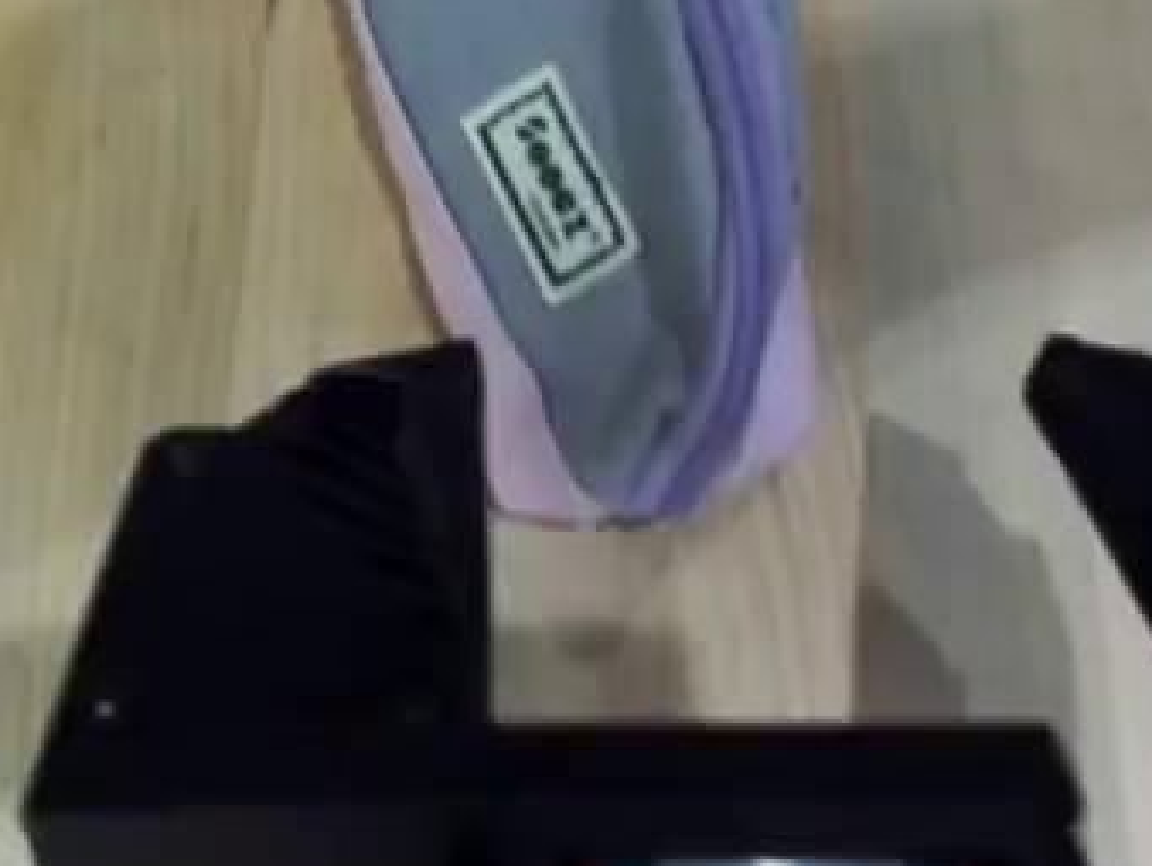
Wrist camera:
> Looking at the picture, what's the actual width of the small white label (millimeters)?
19
